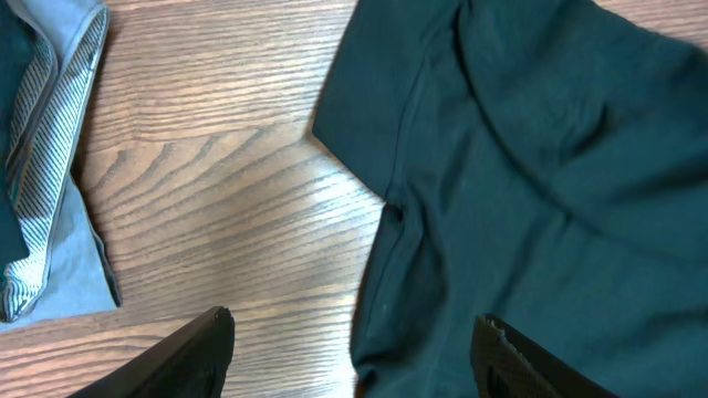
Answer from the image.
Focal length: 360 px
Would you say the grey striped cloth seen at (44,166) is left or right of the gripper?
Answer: Left.
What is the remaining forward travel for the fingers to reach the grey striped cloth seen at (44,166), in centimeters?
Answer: Roughly 12.0 centimeters.
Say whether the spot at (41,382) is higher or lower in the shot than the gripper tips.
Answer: Lower.
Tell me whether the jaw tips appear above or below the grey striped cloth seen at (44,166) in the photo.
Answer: Below.
